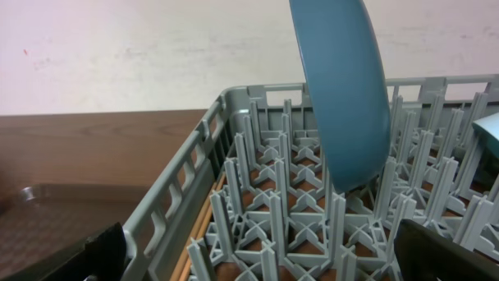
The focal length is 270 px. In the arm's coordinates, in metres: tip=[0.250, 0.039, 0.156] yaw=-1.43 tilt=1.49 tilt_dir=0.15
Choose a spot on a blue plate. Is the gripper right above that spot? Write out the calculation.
Blue plate: pixel (334, 32)
Going straight down, the gripper lands: below the image
Offset right in the image ~ 0.053 m
Offset up in the image ~ 0.113 m
Image right, in the arm's axes = (cos(yaw), sin(yaw)) = (cos(-1.43), sin(-1.43)) = (0.140, -0.990)
Image up, in the arm's axes = (-sin(yaw), cos(yaw)) = (0.990, 0.140)
Move = offset right * image right + offset up * image up = 0.053 * (0.140, -0.990) + 0.113 * (0.990, 0.140) = (0.119, -0.037) m
New position = tip + move = (0.250, 0.039) + (0.119, -0.037) = (0.369, 0.002) m
Distance to move = sqrt(0.119**2 + (-0.037)**2) = 0.125 m
Lined up (within 0.02 m)? 0.125 >= 0.02, so no
